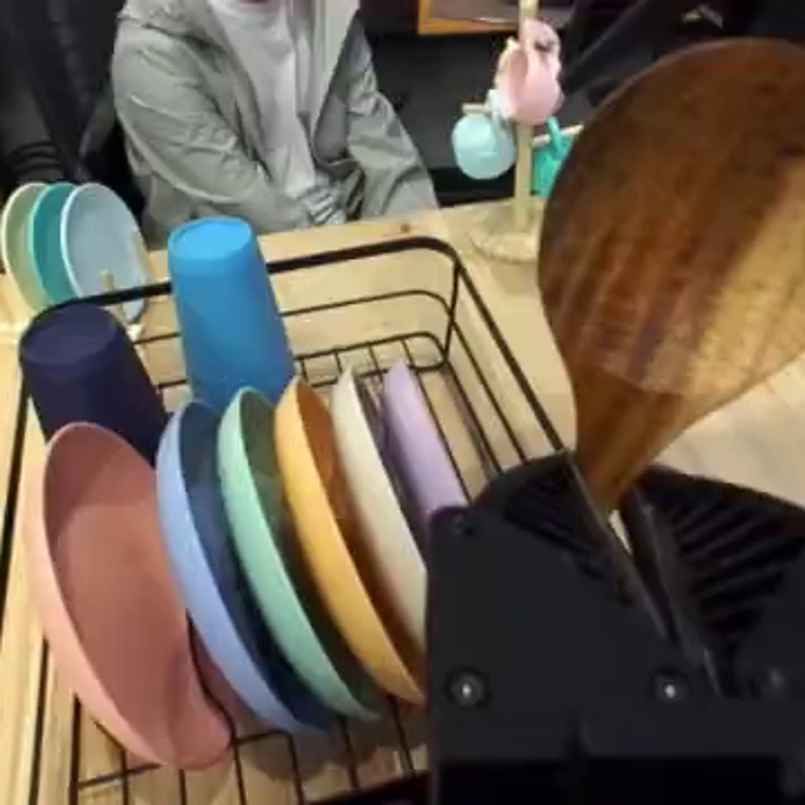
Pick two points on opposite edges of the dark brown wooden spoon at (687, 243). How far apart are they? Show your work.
Physical size ≈ 6.4 cm
Edge pixels: (588, 125), (785, 360)
Size in pixels = √((785 − 588)² + (360 − 125)²) = 307 px
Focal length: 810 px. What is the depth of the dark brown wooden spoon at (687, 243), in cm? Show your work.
Depth = focal length × physical size / size in pixels = 810 × 6.4 / 307 = 16.9 cm
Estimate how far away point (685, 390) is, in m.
0.173
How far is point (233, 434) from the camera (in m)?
0.355
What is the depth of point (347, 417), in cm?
36.2
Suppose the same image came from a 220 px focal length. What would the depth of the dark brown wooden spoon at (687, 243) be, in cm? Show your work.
Depth = focal length × physical size / size in pixels = 220 × 6.4 / 307 = 4.6 cm
